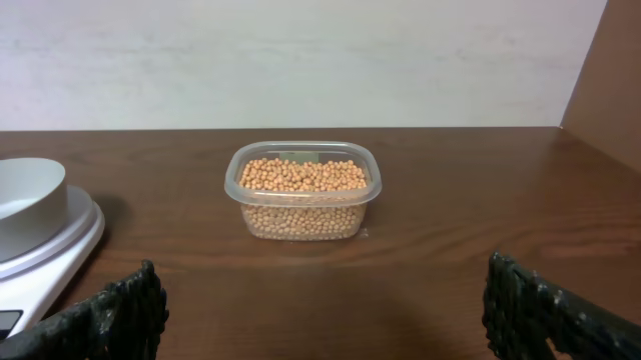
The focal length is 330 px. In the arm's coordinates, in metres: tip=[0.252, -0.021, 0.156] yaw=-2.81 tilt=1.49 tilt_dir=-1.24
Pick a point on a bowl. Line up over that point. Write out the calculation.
Bowl: at (32, 176)
Where the gripper would land: below the picture
Offset right in the picture ≈ -0.289 m
Offset up in the picture ≈ 0.215 m
Picture right, in the arm's axes = (cos(yaw), sin(yaw)) = (cos(-2.81), sin(-2.81)) = (-0.946, -0.326)
Picture up, in the arm's axes = (-sin(yaw), cos(yaw)) = (0.326, -0.946)
Move = offset right * picture right + offset up * picture up = -0.289 * (-0.946, -0.326) + 0.215 * (0.326, -0.946) = (0.343, -0.109) m
Target = tip + move = (0.252, -0.021) + (0.343, -0.109) = (0.595, -0.130) m
Distance to move = sqrt(0.343^2 + (-0.109)^2) = 0.360 m
Lined up before the move (within 0.02 m)? 0.360 >= 0.02, so no
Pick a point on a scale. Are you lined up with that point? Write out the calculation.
Scale: at (36, 274)
Where the gripper would land: below the picture
Offset right in the picture ≈ -0.242 m
Offset up in the picture ≈ 0.133 m
Picture right, in the arm's axes = (cos(yaw), sin(yaw)) = (cos(-2.81), sin(-2.81)) = (-0.946, -0.326)
Picture up, in the arm's axes = (-sin(yaw), cos(yaw)) = (0.326, -0.946)
Move = offset right * picture right + offset up * picture up = -0.242 * (-0.946, -0.326) + 0.133 * (0.326, -0.946) = (0.272, -0.047) m
Target = tip + move = (0.252, -0.021) + (0.272, -0.047) = (0.524, -0.068) m
Distance to move = sqrt(0.272^2 + (-0.047)^2) = 0.276 m
Lined up (within 0.02 m)? 0.276 >= 0.02, so no
